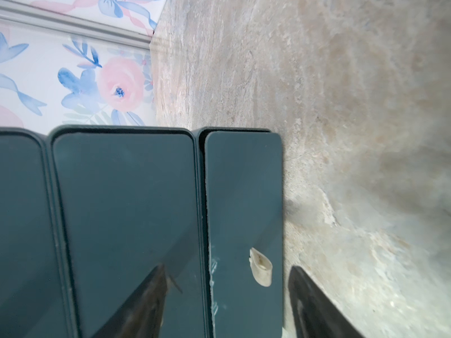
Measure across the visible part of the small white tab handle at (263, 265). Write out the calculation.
Actual span ≈ 1.6 cm
Edge pixels: (251, 269), (271, 263)
Span in pixels = √((271 - 251)² + (269 - 263)²) = 21 px
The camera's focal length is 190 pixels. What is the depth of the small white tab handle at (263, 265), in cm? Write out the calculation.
Distance from the camera = focal length × actual span / span in pixels = 190 × 1.6 / 21 = 14.5 cm
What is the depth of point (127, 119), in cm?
57.0
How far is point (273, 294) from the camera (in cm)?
16.8
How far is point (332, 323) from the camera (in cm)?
6.0
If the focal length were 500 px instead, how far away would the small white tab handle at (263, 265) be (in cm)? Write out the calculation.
Distance from the camera = focal length × actual span / span in pixels = 500 × 1.6 / 21 = 38.1 cm
